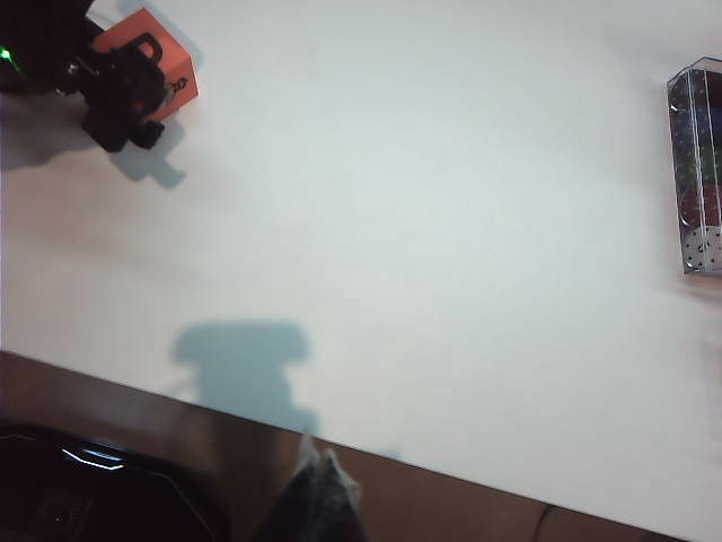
Euclidean distance to the orange block from fingertips (centimetres):
35.2
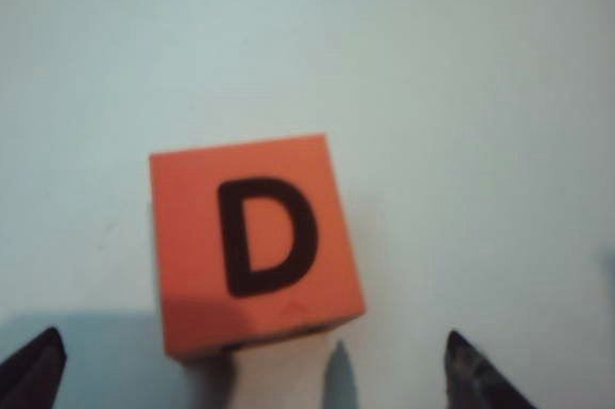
Euclidean distance to the orange block from fingertips (centimetres):
3.0
